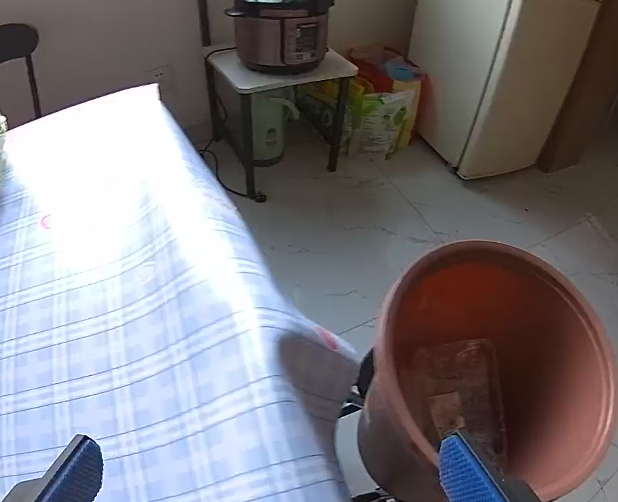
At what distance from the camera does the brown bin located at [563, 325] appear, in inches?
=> Approx. 15.4 in.
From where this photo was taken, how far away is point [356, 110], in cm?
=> Approx. 141.5 cm.
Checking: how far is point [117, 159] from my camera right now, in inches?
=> Approx. 16.3 in.
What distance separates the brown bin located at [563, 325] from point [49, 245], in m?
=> Approx. 0.533 m.
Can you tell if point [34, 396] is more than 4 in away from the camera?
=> Yes.
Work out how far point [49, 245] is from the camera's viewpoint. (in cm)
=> Approx. 33.9 cm.
